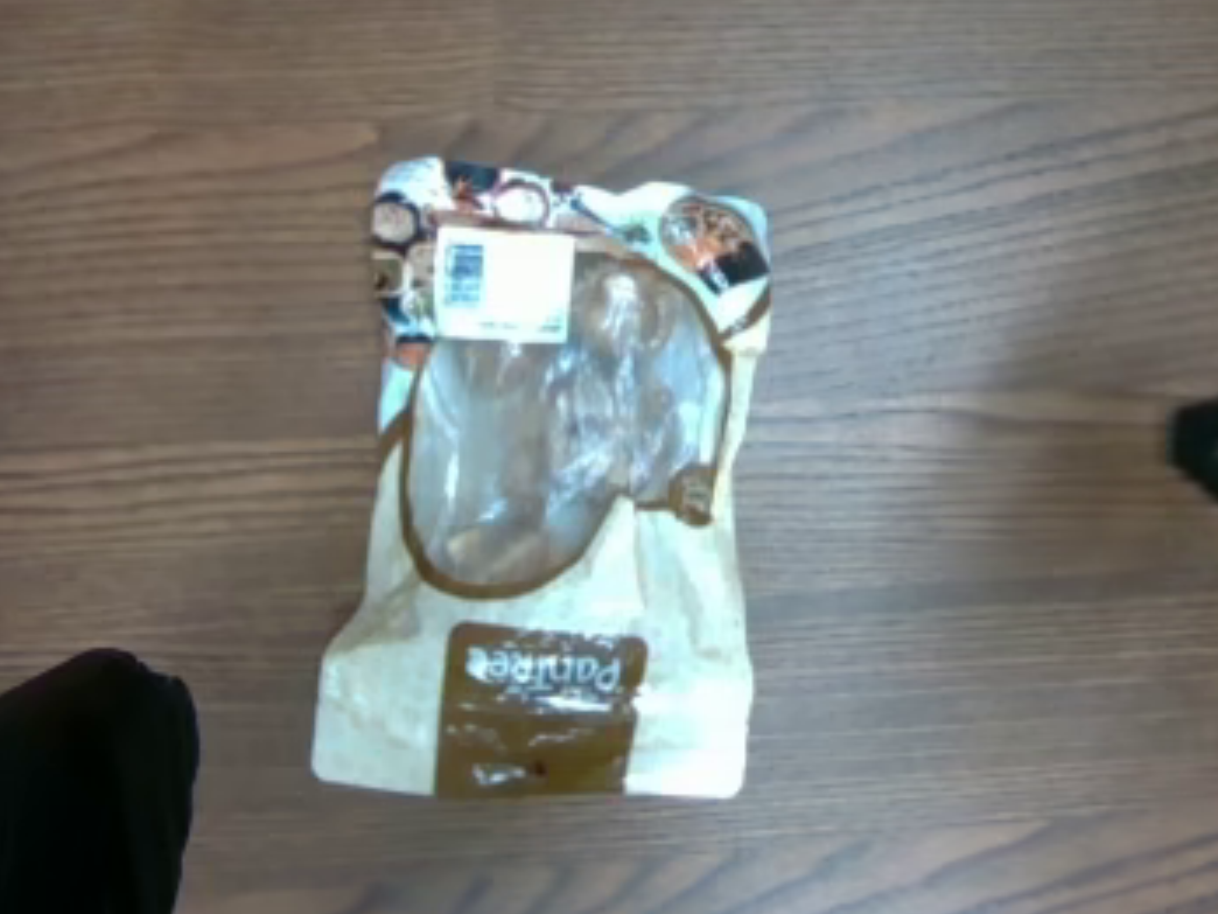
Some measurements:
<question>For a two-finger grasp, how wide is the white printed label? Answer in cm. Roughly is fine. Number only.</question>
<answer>5</answer>
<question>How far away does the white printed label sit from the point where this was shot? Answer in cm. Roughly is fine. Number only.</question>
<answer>41</answer>
